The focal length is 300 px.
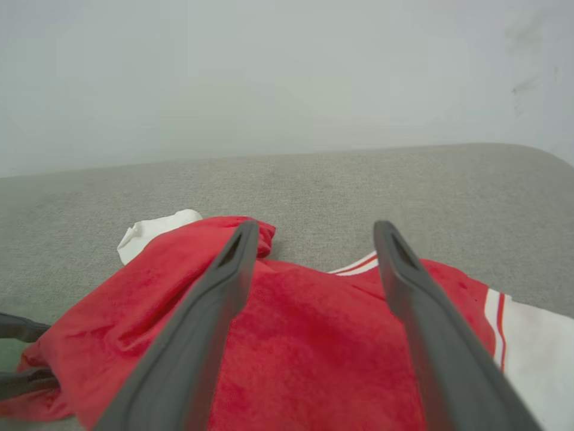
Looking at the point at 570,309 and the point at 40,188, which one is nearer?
the point at 570,309

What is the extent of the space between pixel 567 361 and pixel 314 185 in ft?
0.89

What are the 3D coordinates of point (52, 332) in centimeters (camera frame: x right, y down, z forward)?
(-14.9, 7.5, 19.4)

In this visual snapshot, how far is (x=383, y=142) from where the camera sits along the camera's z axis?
0.59 meters

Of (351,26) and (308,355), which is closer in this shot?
(308,355)

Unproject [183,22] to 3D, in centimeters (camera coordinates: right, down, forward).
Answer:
(-17.1, -32.1, 49.1)

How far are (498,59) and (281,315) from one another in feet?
1.90

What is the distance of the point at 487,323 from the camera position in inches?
7.40

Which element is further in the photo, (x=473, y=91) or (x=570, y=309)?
(x=473, y=91)

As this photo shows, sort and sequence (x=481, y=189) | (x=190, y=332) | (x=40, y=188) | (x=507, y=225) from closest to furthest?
(x=190, y=332) → (x=507, y=225) → (x=481, y=189) → (x=40, y=188)

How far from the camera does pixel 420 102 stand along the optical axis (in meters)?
0.53

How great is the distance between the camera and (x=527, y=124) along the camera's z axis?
534 millimetres

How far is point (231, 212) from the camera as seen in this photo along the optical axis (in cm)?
33.3

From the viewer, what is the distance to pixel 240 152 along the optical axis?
637 mm

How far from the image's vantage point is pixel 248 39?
1.633ft

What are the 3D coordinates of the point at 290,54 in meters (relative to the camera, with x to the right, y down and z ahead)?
(0.006, -0.281, 0.506)

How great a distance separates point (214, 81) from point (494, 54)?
0.50m

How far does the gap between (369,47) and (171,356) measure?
1.813 ft

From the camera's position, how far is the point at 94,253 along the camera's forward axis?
0.31m

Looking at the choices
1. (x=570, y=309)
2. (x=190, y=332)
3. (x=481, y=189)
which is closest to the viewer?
(x=190, y=332)

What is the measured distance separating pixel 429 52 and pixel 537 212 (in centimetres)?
34.2

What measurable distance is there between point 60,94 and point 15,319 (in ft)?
1.75

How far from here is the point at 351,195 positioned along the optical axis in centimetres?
33.2
